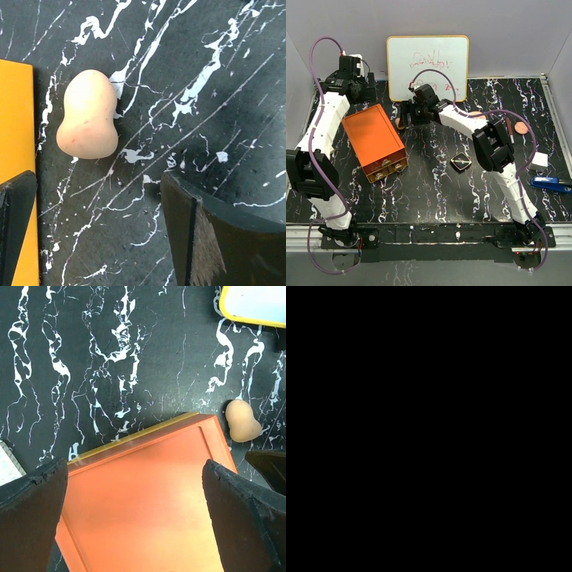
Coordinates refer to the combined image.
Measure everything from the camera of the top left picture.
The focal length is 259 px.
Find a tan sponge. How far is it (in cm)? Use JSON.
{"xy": [88, 114], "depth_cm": 15.0}
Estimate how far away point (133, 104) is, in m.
0.17
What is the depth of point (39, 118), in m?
0.21
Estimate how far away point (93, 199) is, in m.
0.19
